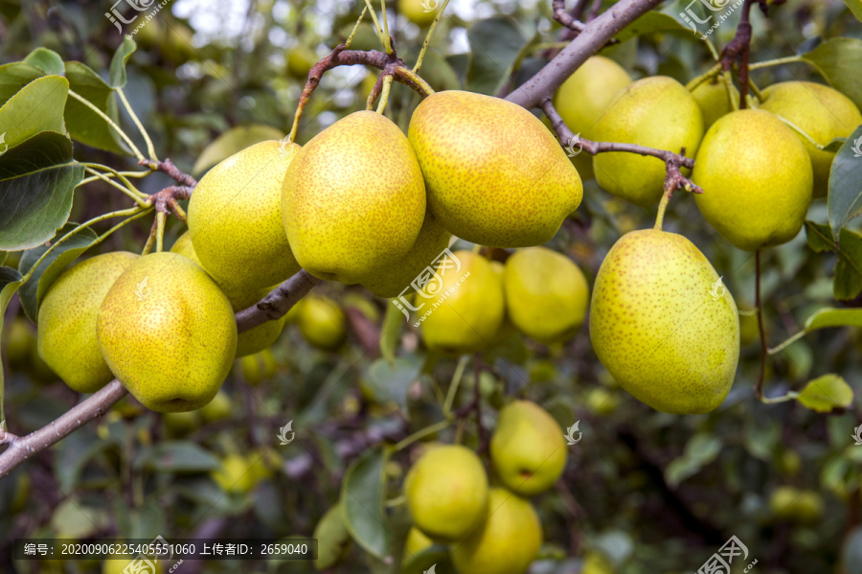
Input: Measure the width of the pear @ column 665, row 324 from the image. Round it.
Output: 7cm
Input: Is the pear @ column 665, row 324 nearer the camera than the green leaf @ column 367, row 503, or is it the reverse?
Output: the pear
